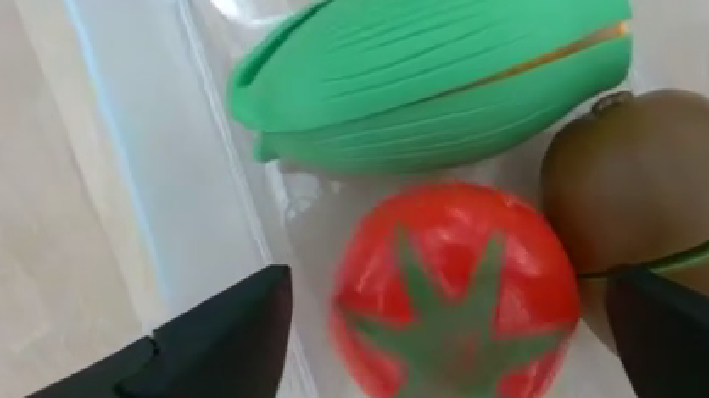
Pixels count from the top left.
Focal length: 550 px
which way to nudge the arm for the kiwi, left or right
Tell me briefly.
My answer: right.
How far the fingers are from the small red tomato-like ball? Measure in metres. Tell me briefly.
0.005 m away.
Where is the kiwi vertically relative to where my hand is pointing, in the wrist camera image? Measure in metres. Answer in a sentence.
That's 0.019 m up, gripper frame.
